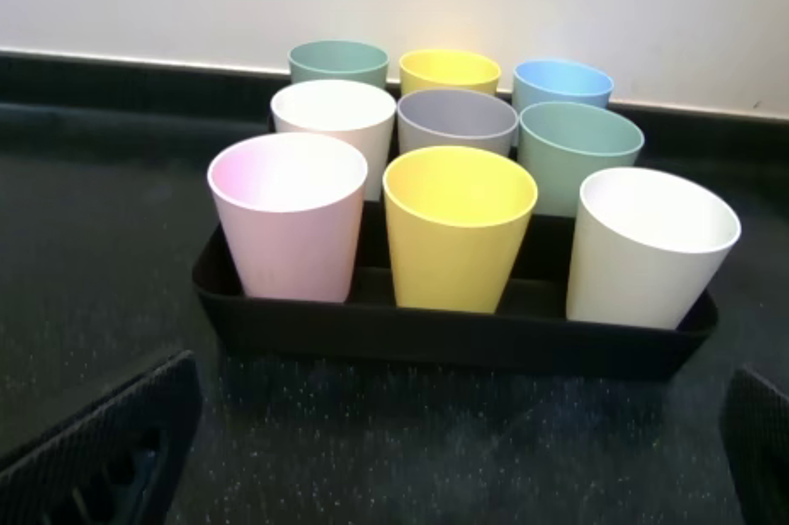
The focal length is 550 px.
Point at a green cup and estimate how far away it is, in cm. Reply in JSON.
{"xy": [585, 126], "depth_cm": 36.7}
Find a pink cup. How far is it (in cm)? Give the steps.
Position in the image: (286, 177)
Edge pixels: (279, 298), (289, 134)
Apparent size = sqrt((289 - 279)^2 + (298 - 134)^2) = 164 px
Physical size ≈ 8.7 cm
Distance from the camera = focal length * physical size / apparent size = 550 * 8.7 / 164 = 29.2 cm
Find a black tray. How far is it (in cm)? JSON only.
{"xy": [521, 338], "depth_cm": 26.4}
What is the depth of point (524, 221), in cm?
25.7
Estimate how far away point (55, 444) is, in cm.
6.9
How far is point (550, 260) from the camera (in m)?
0.34
